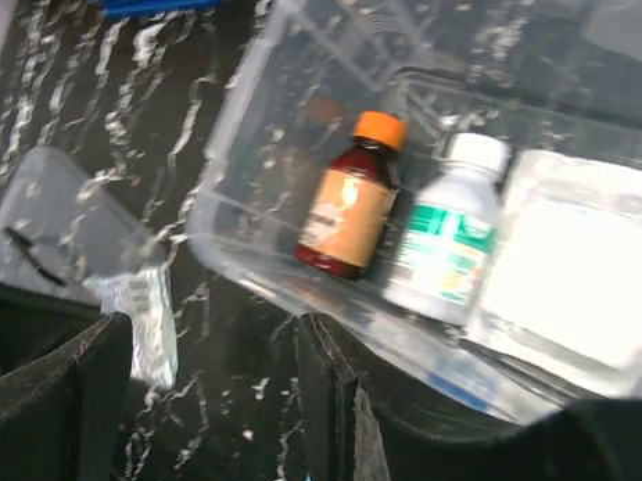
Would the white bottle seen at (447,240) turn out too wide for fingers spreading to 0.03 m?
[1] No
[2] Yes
2
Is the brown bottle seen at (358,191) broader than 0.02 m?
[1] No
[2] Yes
2
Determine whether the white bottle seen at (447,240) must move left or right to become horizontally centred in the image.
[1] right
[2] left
2
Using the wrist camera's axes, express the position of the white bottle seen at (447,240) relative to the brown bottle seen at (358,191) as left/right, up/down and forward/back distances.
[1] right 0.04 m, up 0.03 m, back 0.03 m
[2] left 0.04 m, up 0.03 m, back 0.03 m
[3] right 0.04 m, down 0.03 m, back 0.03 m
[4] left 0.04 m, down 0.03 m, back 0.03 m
3
